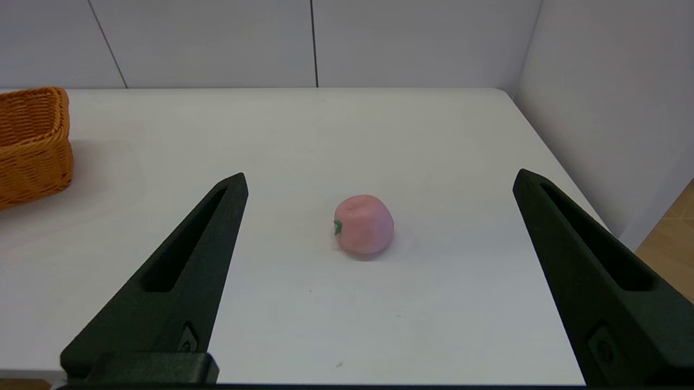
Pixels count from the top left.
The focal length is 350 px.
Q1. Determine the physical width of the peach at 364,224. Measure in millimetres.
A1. 57

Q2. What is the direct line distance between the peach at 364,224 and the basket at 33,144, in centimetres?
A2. 40.1

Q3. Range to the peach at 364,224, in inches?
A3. 12.9

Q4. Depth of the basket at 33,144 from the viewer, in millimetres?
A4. 407

